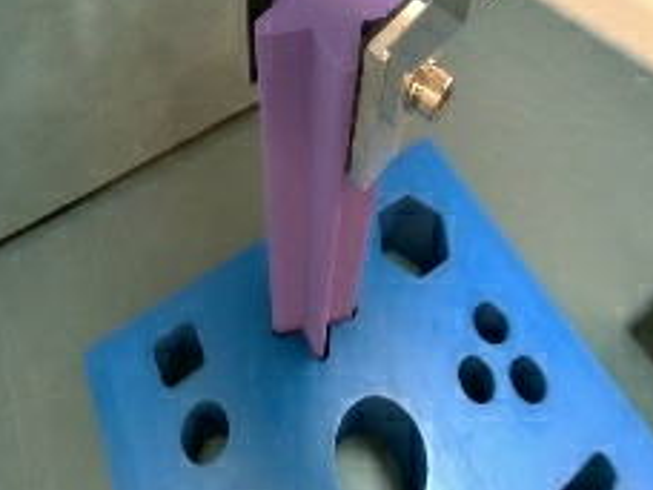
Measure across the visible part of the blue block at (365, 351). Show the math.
Actual size ≈ 26.3 cm
Edges: (90, 351), (585, 351)
Apparent size = 585 - 90 = 495 px
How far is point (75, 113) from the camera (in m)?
0.328
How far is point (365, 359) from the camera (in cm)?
23.4
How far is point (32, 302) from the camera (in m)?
0.300
